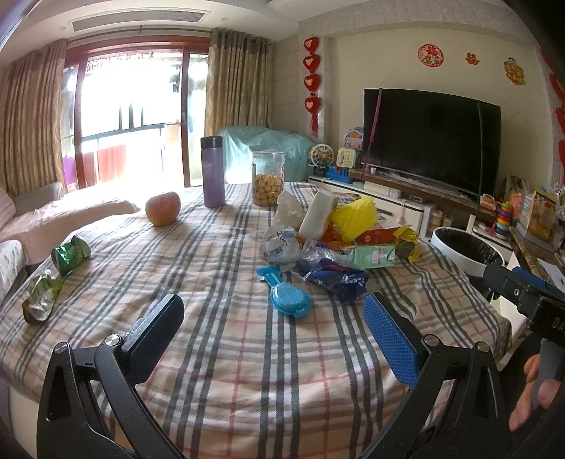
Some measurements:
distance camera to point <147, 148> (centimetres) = 304.9
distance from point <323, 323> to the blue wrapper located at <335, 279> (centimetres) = 6.0
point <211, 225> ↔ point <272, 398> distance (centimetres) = 38.4
